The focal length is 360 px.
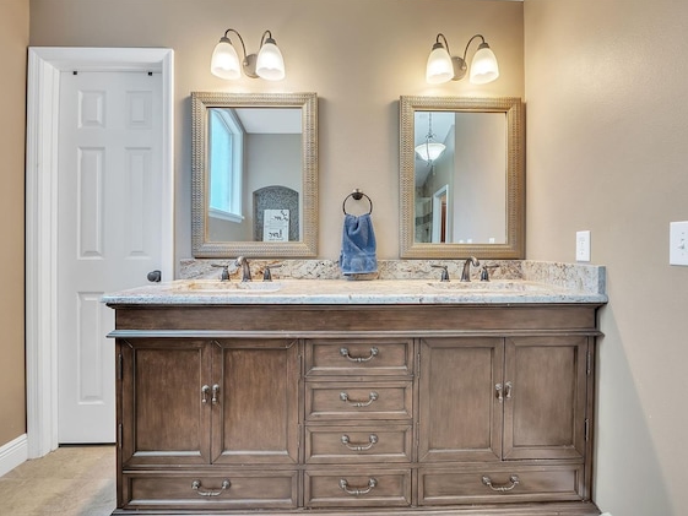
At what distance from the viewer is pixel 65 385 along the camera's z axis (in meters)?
1.93

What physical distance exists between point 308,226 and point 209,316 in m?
0.70

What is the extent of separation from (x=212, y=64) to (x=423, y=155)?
108cm

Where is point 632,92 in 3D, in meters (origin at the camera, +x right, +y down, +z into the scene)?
(0.89, -0.51, 1.08)

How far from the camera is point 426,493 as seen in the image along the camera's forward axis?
1284 millimetres

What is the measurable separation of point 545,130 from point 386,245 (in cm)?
89

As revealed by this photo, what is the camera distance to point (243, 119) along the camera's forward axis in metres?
1.82

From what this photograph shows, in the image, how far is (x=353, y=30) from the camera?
1.81 metres

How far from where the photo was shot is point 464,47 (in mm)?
1808

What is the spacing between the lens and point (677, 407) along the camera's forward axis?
95 cm

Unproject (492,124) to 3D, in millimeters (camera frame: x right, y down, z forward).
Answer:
(747, -672, 1803)

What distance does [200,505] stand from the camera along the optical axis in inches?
50.9

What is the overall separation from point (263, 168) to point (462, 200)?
3.28ft

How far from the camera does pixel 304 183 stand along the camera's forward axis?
5.90 feet

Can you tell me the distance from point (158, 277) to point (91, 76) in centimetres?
108

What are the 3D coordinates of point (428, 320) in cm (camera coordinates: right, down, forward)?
(30, 22, 126)

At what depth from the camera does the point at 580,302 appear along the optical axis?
4.07ft

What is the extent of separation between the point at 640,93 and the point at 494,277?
958 millimetres

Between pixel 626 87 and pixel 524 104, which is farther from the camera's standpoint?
pixel 524 104
